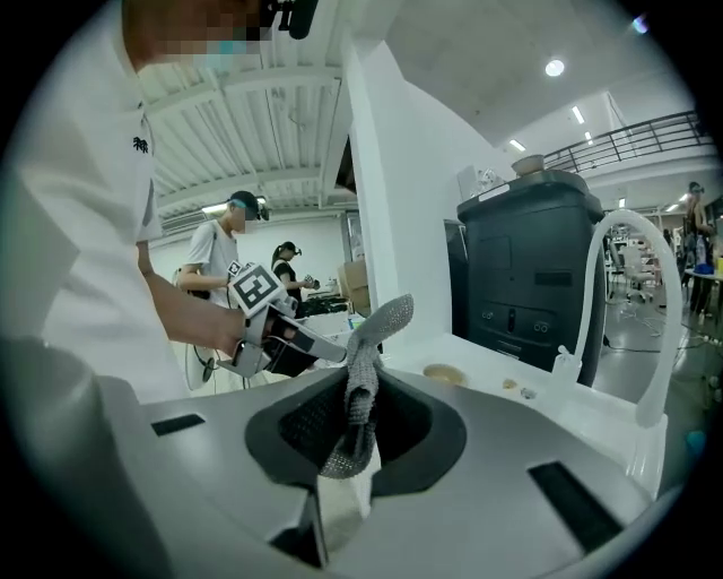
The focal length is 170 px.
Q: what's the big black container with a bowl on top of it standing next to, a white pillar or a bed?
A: a white pillar
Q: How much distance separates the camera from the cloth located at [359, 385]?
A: 0.086 meters
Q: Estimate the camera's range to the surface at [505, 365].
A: 0.359 meters
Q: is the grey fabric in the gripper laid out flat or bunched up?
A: it's bunched up and twisted.
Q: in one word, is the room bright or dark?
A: bright
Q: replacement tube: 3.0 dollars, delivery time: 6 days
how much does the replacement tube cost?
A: the replacement tube costs 3.0 dollars.
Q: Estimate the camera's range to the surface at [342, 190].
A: 2.873 meters
